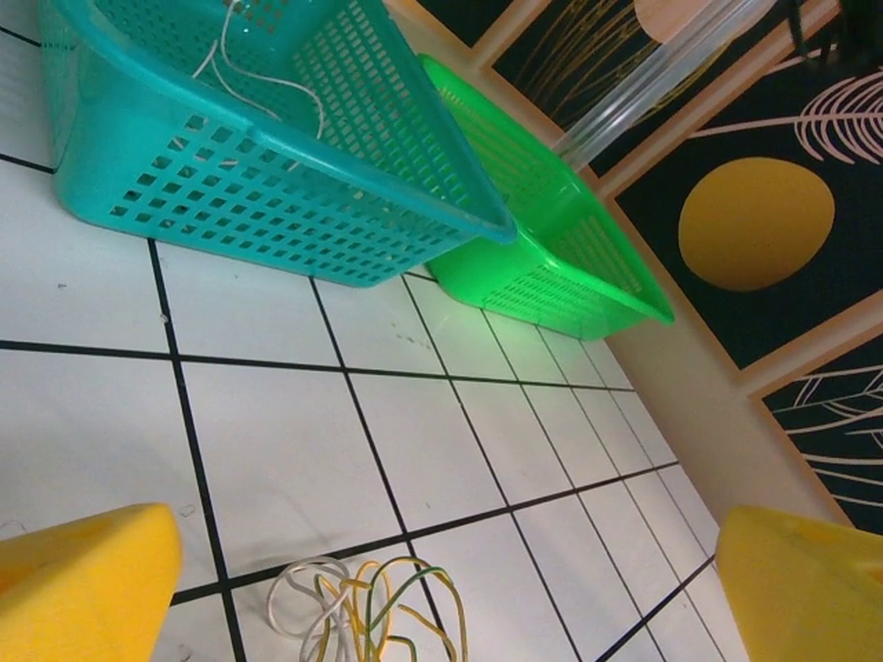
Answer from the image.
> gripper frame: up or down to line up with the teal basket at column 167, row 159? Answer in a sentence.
In the gripper's frame, pointing straight at the teal basket at column 167, row 159 requires the gripper to move up.
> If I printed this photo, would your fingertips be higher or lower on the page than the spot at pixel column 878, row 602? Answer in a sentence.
In the photo, the fingertips appear higher than the spot at pixel column 878, row 602.
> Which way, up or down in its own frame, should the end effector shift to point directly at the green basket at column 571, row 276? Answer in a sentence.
In the tool frame, pointing straight at the green basket at column 571, row 276 requires the gripper to move down.
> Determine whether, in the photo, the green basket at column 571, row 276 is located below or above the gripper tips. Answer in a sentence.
The green basket at column 571, row 276 appears above the gripper tips in the photo.
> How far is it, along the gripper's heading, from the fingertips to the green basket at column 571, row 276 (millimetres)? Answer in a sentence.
In the gripper's forward direction, the gap from the tips to the green basket at column 571, row 276 measures 338 millimetres.
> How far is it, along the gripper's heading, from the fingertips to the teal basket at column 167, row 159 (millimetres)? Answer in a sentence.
In the gripper's forward direction, the gap from the tips to the teal basket at column 167, row 159 measures 158 millimetres.
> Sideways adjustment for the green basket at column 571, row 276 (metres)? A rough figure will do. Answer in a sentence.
The side-to-side move that centers the gripper on the green basket at column 571, row 276 is 0.10 metres to the right.
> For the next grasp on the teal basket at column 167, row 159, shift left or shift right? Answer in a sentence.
With the gripper as reference, the teal basket at column 167, row 159 sits to the left.
